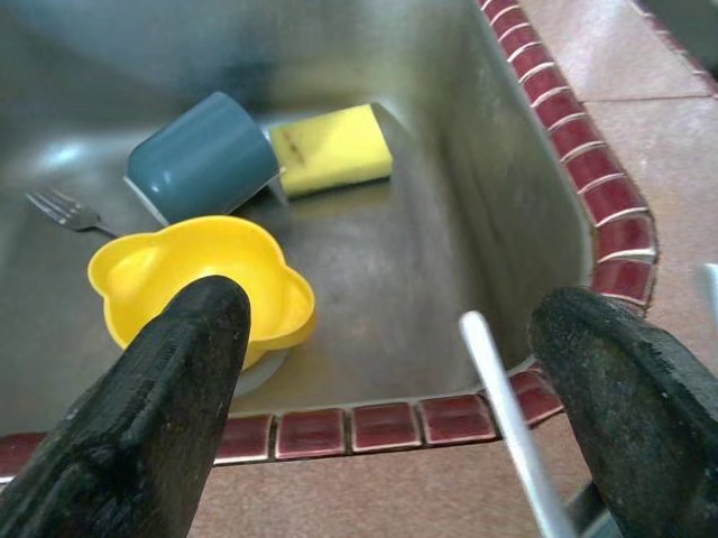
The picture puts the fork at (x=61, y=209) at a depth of 368 millimeters.
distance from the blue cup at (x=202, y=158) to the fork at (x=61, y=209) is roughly 150 millimeters
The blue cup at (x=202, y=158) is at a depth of 311 millimeters.
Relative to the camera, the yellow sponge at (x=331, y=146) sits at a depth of 369 millimeters.
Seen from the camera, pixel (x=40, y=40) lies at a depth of 325 millimeters.
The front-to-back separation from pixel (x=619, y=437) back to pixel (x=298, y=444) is 43 millimeters.
